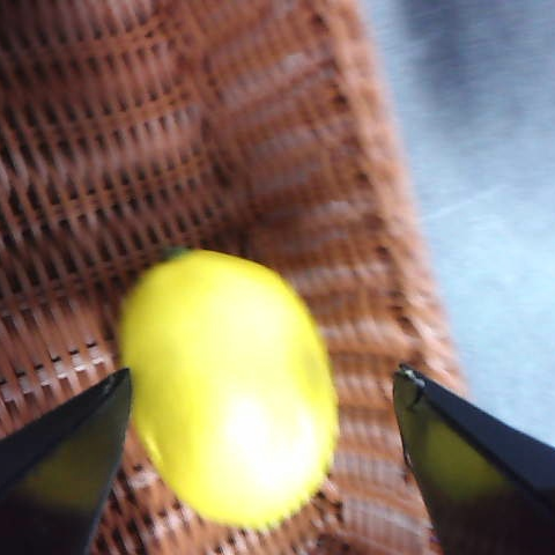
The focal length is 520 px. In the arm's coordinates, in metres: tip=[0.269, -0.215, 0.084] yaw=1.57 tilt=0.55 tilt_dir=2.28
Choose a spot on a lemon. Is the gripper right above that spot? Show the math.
Lemon: pixel (231, 389)
Where the gripper would land: (256, 398)
Offset right in the picture ≈ -0.006 m
Offset up in the picture ≈ 0.002 m
Picture right, in the arm's axes = (cos(yaw), sin(yaw)) = (cos(1.57), sin(1.57)) = (0.001, 1.000)
Picture up, in the arm's axes = (-sin(yaw), cos(yaw)) = (-1.000, 0.001)
Move = offset right × picture right + offset up × picture up = -0.006 × (0.001, 1.000) + 0.002 × (-1.000, 0.001) = (-0.002, -0.006) m
Goal = tip + move = (0.269, -0.215) + (-0.002, -0.006) = (0.267, -0.221) m
Distance to move = √((-0.002)² + (-0.006)²) = 0.006 m
Lined up (within 0.02 m)? 0.006 < 0.02, so yes
